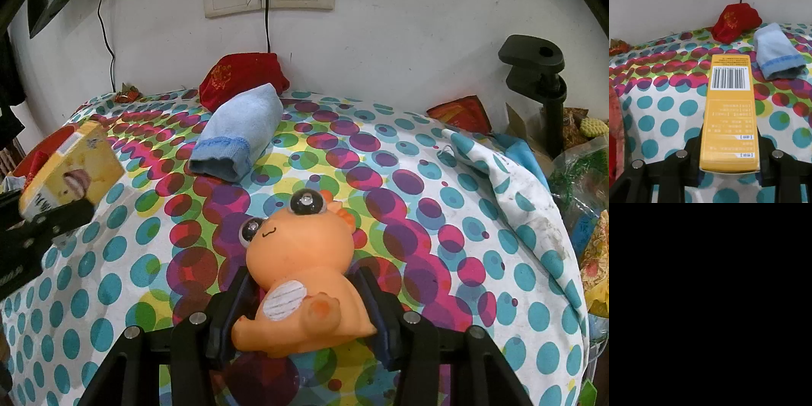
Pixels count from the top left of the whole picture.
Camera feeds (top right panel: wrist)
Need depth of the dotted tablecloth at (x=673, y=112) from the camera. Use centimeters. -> Roughly 17.5cm from the viewpoint.
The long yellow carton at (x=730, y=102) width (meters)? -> roughly 0.029m
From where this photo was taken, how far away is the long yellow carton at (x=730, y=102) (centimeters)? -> It's 8.8cm away.
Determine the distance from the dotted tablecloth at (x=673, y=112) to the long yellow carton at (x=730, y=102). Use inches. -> Straight line: 4.5in.
